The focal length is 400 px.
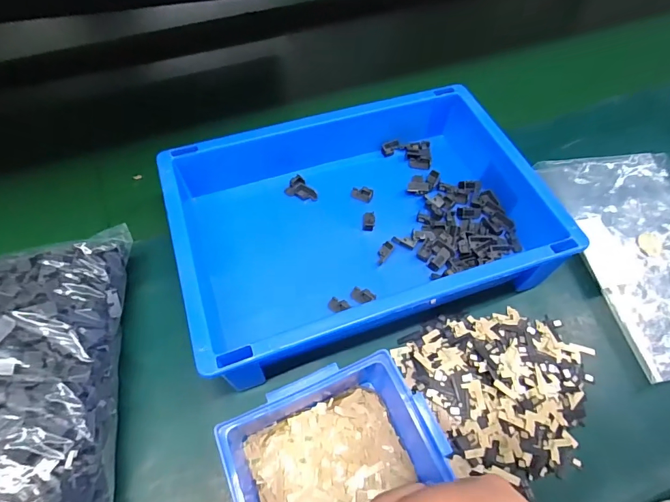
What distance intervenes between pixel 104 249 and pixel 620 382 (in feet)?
1.42

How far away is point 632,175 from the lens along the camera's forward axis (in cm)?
43.3

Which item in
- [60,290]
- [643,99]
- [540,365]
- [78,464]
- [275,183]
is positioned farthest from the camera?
[643,99]

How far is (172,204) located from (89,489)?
0.658 feet

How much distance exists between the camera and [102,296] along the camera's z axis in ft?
1.01

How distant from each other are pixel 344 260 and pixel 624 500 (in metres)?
0.27

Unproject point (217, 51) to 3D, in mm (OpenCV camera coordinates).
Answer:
(-163, -277, 561)

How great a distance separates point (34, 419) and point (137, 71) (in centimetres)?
45.2

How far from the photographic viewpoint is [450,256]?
1.185ft

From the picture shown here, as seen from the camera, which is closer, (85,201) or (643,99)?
(85,201)

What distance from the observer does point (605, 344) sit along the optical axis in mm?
353

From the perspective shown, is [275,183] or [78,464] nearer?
[78,464]

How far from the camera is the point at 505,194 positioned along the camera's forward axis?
38.1 centimetres

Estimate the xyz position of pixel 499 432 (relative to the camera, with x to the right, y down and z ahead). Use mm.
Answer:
(123, 135, 300)

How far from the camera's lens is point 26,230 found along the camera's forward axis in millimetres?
387

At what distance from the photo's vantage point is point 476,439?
300 mm

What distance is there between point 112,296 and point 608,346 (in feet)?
1.37

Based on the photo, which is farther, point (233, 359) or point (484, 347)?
point (484, 347)

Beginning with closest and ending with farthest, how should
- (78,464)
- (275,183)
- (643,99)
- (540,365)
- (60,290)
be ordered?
(78,464), (60,290), (540,365), (275,183), (643,99)

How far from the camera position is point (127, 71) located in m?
0.53

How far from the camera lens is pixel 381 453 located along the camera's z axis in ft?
0.94

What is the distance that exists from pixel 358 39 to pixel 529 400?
22.90 inches

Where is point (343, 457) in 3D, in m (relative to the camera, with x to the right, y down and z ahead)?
(0.006, 0.145, 0.284)
